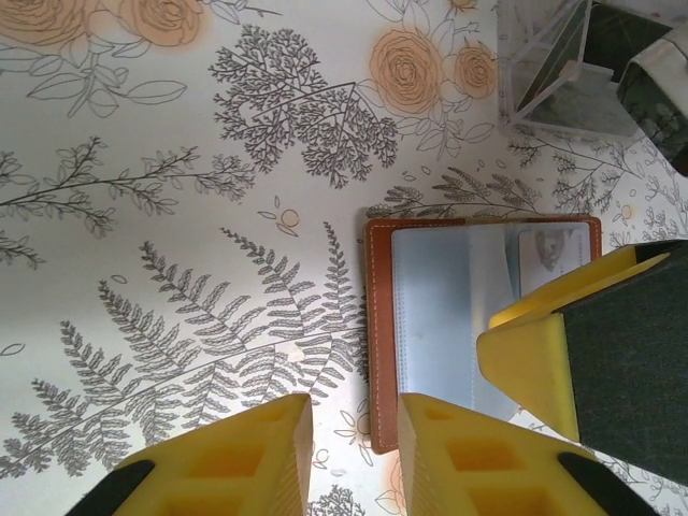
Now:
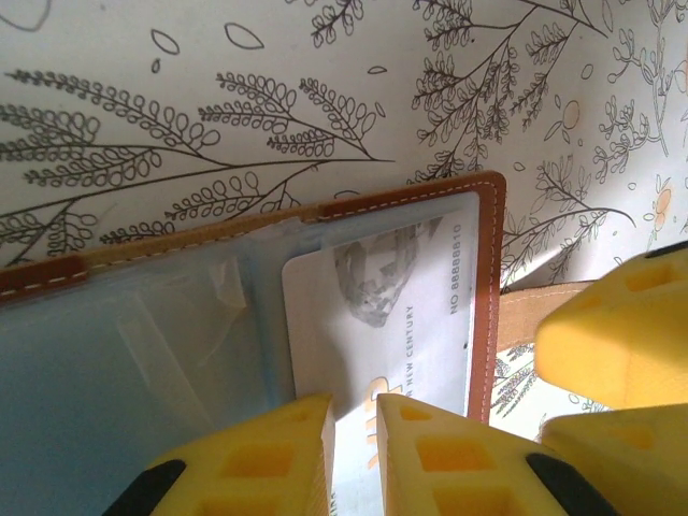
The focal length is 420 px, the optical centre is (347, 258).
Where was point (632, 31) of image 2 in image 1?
[656, 177]
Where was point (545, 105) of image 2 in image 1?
[611, 205]
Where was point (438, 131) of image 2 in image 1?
[562, 206]
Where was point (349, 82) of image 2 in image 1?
[530, 182]
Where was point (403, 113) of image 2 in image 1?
[548, 197]
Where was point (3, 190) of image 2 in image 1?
[438, 197]
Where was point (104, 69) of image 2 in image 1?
[466, 168]
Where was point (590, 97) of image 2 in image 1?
[636, 205]
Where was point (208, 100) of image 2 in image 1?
[488, 181]
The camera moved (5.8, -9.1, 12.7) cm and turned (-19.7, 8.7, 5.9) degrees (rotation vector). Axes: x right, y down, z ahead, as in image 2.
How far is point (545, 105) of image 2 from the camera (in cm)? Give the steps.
Same point in image 1: (611, 205)
Lens distortion: small
Without the rotation = (611, 205) rotated by (19.7, -8.7, -5.9) degrees = (539, 30)
Disparity in y = 30 − 105 = -75 px
Pixels from centre = 30 − 258 = -228 px
Depth = (focal length × move down − pixels from centre × move ahead) ÷ disparity = (420 × (-9.1) − (-228) × 12.7) ÷ (-75) = (-3822 − (-2895.6)) ÷ (-75) = -926.4 ÷ (-75) = 12.4 cm
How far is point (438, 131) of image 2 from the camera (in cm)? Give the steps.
Same point in image 1: (562, 206)
Lens distortion: small
Without the rotation = (562, 206) rotated by (19.7, -8.7, -5.9) degrees = (492, 35)
Disparity in y = 35 − 131 = -96 px
Pixels from centre = 35 − 258 = -223 px
Depth = (focal length × move down − pixels from centre × move ahead) ÷ disparity = (420 × (-9.1) − (-223) × 12.7) ÷ (-96) = (-3822 − (-2832.1)) ÷ (-96) = -989.9 ÷ (-96) = 10.3 cm
